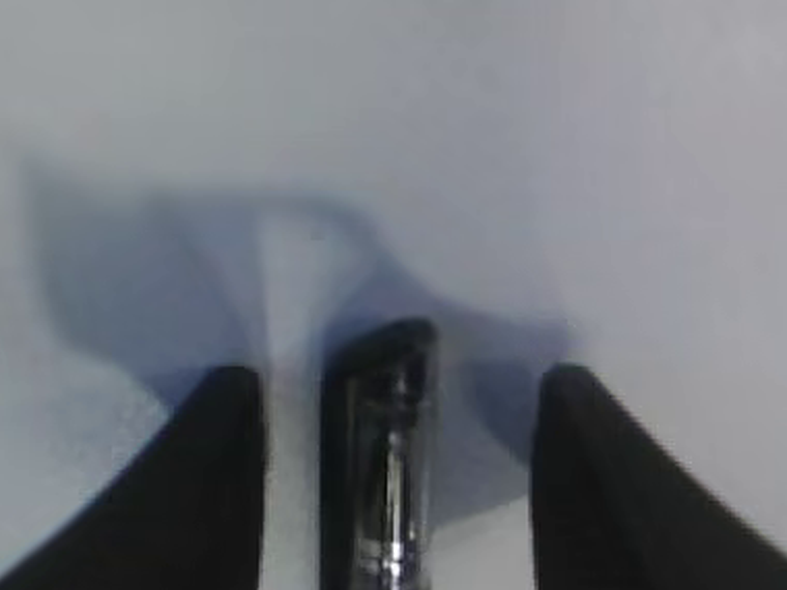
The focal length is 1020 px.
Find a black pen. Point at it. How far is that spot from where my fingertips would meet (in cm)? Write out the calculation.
Where the fingertips would meet: at (396, 440), depth: about 12.0 cm
Black pen: at (380, 388), depth: about 10.6 cm
Forward = object depth - fingertip depth = 10.6 - 12.0 = -1.4 cm
Right of the fingertips: about -0.2 cm
Down from the fingertips: about -0.9 cm
Straight-line distance = sqrt(forward^2 + right^2 + down^2) = sqrt((-1.4)^2 + (-0.2)^2 + (-0.9)^2) = 1.7 cm
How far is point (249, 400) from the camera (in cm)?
10.9
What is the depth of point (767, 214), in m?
0.112
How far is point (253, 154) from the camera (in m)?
0.103
